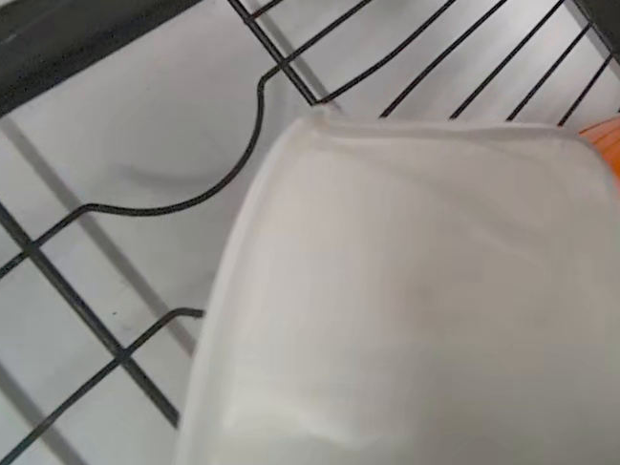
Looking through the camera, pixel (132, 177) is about 215 mm away.
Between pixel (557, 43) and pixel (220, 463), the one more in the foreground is pixel (220, 463).
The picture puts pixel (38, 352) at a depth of 196 mm.
